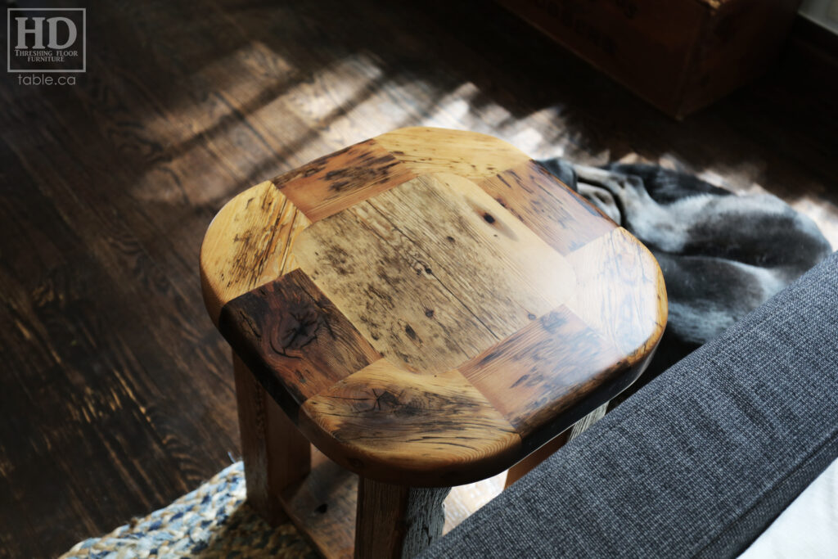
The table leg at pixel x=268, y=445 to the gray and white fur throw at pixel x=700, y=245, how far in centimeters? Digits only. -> 79
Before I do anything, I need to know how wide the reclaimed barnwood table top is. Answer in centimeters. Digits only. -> 48
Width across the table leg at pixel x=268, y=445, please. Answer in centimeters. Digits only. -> 8
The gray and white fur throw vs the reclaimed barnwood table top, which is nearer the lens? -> reclaimed barnwood table top
